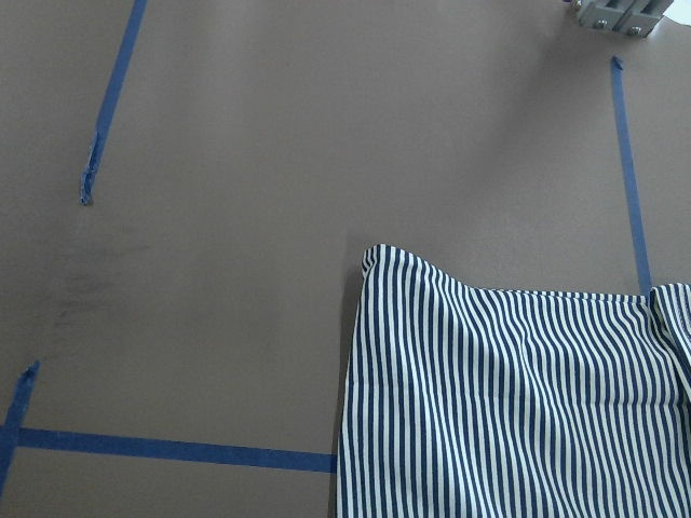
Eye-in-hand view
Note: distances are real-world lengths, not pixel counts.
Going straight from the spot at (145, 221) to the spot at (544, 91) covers 32.8 centimetres.
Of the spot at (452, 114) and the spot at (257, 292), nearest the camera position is the spot at (257, 292).
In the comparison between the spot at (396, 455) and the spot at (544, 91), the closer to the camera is the spot at (396, 455).
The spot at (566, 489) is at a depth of 30.2 centimetres.
